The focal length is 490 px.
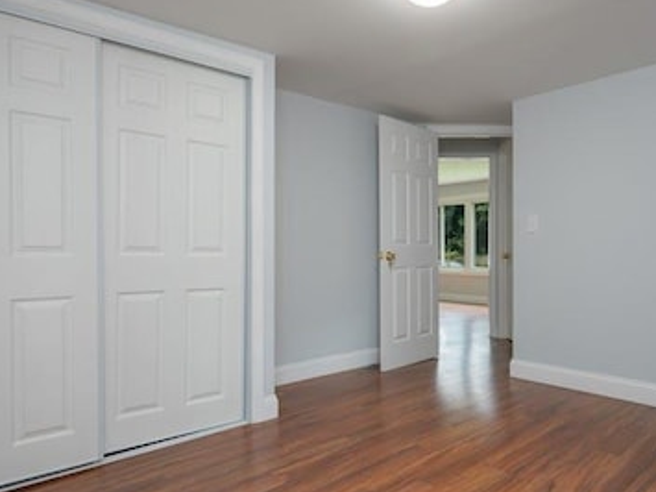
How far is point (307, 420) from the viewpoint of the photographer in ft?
10.4

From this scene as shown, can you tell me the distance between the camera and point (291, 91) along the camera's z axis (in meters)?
4.12

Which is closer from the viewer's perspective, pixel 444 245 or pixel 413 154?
pixel 413 154

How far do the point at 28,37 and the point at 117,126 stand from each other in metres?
0.52

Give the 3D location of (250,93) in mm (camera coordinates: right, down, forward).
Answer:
(-464, -968, 3256)

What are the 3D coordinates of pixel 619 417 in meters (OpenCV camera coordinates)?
(1.88, 1.10, 2.89)

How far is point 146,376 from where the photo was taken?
290 centimetres

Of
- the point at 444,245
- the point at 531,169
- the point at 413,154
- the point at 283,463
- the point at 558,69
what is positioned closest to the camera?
the point at 283,463

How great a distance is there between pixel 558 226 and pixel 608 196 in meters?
0.44

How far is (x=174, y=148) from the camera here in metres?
2.99

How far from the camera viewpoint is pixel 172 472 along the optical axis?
2.56 m

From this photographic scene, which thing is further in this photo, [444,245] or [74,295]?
[444,245]

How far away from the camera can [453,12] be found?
8.41 feet

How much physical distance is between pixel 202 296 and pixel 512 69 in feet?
8.39

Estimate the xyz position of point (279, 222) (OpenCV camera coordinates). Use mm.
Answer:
(-354, -184, 4087)

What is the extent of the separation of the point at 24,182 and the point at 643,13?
321 cm

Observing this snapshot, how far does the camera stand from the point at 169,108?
117 inches

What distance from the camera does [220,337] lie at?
3.15 meters

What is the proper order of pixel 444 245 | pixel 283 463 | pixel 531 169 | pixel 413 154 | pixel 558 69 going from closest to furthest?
pixel 283 463, pixel 558 69, pixel 531 169, pixel 413 154, pixel 444 245

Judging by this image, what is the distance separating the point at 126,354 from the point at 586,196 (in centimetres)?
324

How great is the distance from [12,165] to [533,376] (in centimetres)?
365

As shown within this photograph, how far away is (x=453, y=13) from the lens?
8.47ft

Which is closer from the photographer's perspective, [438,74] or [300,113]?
[438,74]
